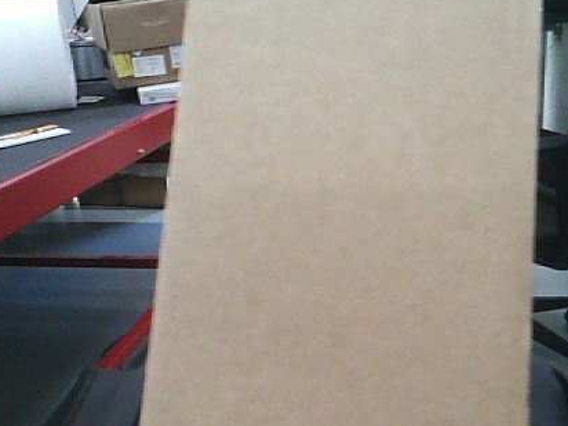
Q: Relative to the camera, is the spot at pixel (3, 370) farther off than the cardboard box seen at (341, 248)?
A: yep
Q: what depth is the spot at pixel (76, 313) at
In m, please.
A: 2.669 m
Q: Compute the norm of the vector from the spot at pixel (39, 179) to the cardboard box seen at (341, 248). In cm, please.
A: 150.9 cm
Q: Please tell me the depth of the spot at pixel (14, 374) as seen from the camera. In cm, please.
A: 231.5 cm
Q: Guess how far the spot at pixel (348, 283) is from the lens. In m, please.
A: 0.083 m
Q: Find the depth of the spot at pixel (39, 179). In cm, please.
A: 149.5 cm
